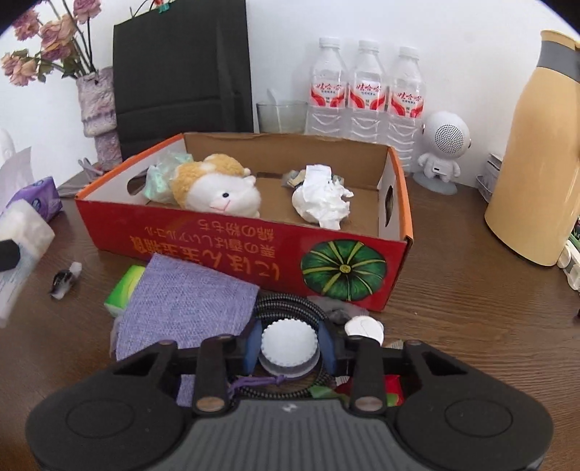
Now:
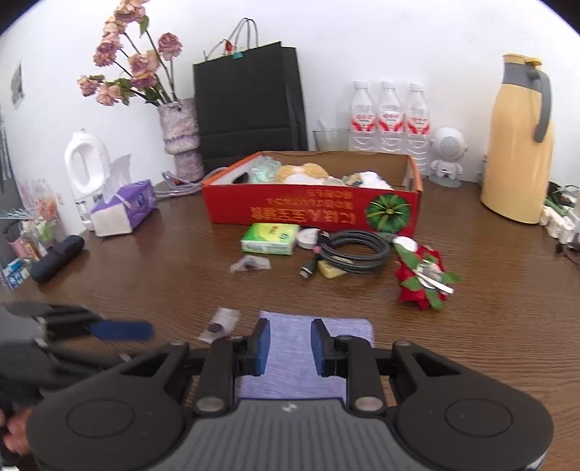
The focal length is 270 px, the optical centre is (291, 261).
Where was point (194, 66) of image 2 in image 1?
[115, 27]
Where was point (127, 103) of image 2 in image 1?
[43, 80]
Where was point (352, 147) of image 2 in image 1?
[309, 127]
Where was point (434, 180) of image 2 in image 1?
[421, 180]
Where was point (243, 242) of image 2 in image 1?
[106, 305]
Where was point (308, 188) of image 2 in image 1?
[200, 218]
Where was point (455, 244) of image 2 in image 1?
[452, 317]
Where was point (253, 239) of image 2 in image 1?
[117, 303]
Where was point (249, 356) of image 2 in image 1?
on the gripper
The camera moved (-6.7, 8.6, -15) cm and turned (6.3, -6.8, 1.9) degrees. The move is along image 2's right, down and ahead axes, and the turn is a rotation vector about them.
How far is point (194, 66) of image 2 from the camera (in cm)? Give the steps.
In image 1: (115, 27)
Lens distortion: too large to triangulate
Depth ~ 50.2 cm
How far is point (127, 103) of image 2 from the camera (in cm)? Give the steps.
In image 1: (43, 80)
Lens distortion: too large to triangulate
Depth ~ 53.2 cm
